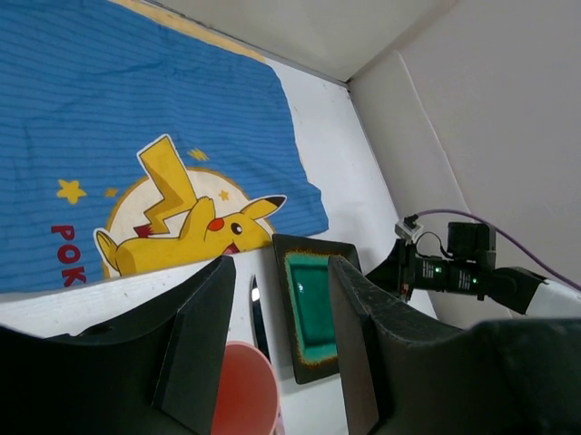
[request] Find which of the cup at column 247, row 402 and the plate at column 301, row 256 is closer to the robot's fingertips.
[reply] The cup
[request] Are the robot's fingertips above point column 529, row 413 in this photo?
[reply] Yes
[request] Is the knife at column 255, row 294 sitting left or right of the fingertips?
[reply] Left
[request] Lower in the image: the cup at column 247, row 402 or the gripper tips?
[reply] The cup at column 247, row 402
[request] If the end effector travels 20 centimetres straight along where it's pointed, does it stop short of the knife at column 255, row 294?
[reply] No
